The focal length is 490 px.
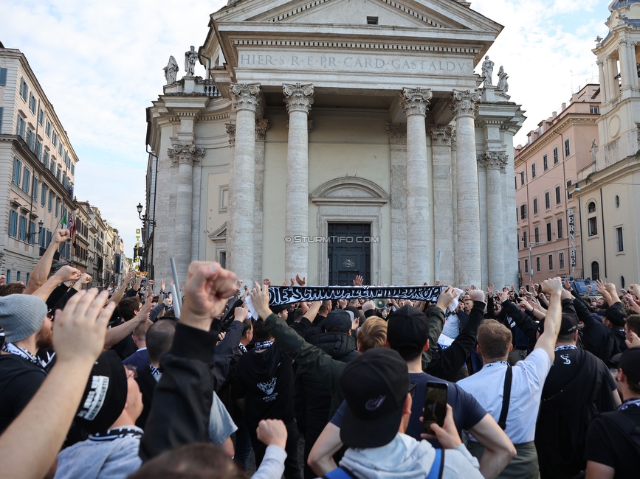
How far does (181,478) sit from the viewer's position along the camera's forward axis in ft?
4.12

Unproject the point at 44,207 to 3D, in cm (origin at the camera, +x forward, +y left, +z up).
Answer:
(4381, 2403, 281)

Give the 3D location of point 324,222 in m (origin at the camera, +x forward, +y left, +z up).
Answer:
(22.03, -0.20, 0.77)

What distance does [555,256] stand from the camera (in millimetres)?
47318

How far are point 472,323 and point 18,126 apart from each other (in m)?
40.2

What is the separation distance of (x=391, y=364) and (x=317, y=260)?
19.6 meters

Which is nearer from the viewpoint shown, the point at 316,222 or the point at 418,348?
the point at 418,348

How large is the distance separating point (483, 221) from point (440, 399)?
23.1 m

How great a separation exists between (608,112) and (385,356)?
44.0 meters

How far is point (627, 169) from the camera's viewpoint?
3542 centimetres

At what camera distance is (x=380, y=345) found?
375 centimetres

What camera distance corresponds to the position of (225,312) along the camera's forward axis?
620 cm

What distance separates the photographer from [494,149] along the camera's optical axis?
81.0 feet

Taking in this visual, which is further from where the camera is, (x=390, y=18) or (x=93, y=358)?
(x=390, y=18)

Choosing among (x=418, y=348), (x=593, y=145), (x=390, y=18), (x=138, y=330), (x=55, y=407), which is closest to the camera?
(x=55, y=407)

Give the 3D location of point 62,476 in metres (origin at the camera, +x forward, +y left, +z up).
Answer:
(2.05, 1.05, -0.97)

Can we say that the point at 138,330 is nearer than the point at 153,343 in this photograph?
No

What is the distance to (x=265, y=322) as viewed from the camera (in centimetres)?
369

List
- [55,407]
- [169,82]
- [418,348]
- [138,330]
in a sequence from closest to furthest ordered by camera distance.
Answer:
[55,407] < [418,348] < [138,330] < [169,82]

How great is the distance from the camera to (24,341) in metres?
2.90

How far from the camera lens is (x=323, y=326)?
563cm

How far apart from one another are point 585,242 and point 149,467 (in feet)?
155

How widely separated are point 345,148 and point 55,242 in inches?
741
